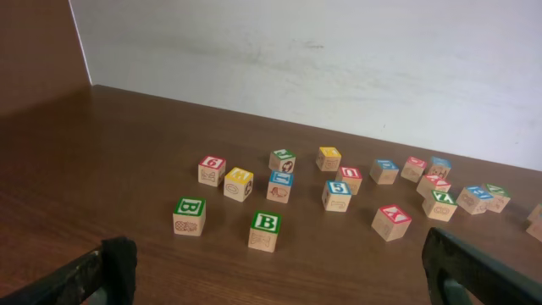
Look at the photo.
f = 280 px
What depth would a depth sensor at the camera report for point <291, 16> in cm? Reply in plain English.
It's roughly 53cm from the lens.
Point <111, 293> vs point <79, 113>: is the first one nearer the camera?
Yes.
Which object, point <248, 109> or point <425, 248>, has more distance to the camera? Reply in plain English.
Farther: point <248, 109>
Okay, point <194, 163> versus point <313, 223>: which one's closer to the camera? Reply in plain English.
Point <313, 223> is nearer.
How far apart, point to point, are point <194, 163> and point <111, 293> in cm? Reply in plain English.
Just about 36cm.
